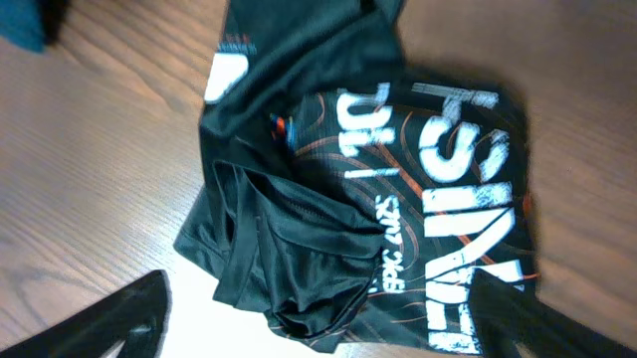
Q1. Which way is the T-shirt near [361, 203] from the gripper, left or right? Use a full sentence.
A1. Relative to my fingers, the T-shirt near [361, 203] is on my right.

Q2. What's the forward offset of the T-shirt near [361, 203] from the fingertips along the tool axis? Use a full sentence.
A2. The gripper's remaining advance to be level with the T-shirt near [361, 203] is 91 mm.

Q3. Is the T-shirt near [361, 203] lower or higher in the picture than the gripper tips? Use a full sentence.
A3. In the picture, the T-shirt near [361, 203] appears higher than the gripper tips.

